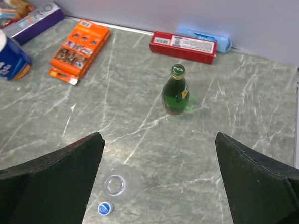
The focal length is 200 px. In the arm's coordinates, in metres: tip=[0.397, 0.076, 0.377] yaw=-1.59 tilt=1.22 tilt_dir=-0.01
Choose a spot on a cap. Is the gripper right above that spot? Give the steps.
Cap: at (105, 208)
Spot straight below the gripper: (166, 170)
Error right in the image: about -0.140 m
Error up in the image: about -0.087 m
Image right, in the arm's axes = (cos(yaw), sin(yaw)) = (cos(-1.59), sin(-1.59)) = (-0.019, -1.000)
Image up, in the arm's axes = (-sin(yaw), cos(yaw)) = (1.000, -0.019)
Move = error right * image right + error up * image up = -0.140 * (-0.019, -1.000) + (-0.087) * (1.000, -0.019) = (-0.084, 0.142) m
Goal = tip + move = (0.397, 0.076) + (-0.084, 0.142) = (0.313, 0.218) m
Length of the move = sqrt((-0.084)^2 + 0.142^2) = 0.165 m
Lined up (within 0.02 m)? 0.165 >= 0.02, so no
